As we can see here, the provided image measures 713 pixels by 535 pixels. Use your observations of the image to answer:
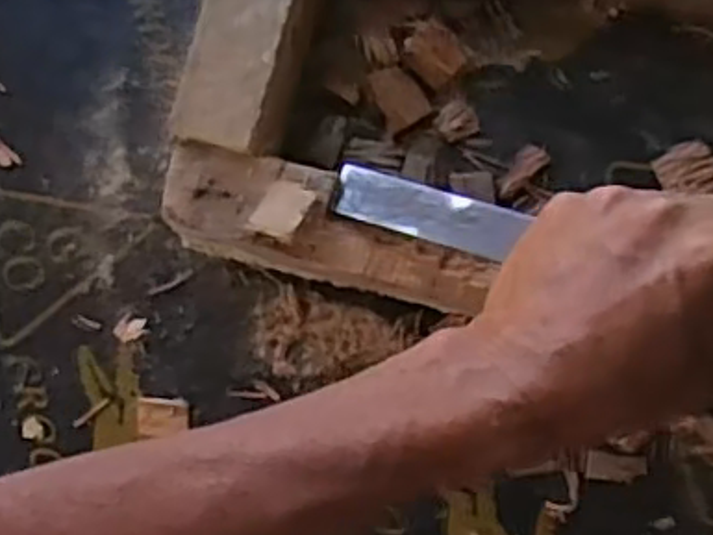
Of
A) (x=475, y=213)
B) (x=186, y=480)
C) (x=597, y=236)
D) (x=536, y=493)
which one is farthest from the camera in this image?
(x=536, y=493)

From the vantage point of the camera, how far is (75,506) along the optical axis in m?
0.311

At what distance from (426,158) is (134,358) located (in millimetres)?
167

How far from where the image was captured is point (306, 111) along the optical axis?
1.621 feet

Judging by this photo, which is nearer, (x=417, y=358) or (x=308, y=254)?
(x=417, y=358)

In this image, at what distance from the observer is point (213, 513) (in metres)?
0.315

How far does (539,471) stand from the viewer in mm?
468

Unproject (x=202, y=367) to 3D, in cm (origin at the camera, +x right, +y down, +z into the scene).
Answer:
(-7.2, 4.7, 49.2)

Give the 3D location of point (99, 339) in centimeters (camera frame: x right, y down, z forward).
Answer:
(-12.1, 3.5, 49.9)

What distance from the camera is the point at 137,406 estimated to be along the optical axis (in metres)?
0.488

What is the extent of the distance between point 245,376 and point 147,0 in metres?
0.192

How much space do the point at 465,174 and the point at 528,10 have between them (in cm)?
8.5

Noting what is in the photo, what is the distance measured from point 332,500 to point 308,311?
0.176m

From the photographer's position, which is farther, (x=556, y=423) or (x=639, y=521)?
(x=639, y=521)

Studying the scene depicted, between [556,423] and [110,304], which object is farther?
[110,304]

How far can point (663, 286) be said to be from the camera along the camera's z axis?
13.15 inches

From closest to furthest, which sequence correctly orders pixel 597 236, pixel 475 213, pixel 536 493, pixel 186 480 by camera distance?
pixel 186 480, pixel 597 236, pixel 475 213, pixel 536 493

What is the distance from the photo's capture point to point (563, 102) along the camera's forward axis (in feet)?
1.616

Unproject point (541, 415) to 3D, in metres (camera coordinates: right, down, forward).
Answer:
(0.062, 0.050, 0.342)

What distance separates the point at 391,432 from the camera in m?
0.334

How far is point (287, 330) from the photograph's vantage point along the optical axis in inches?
19.34

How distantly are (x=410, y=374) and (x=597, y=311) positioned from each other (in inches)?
2.64

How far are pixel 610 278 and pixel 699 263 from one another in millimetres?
30
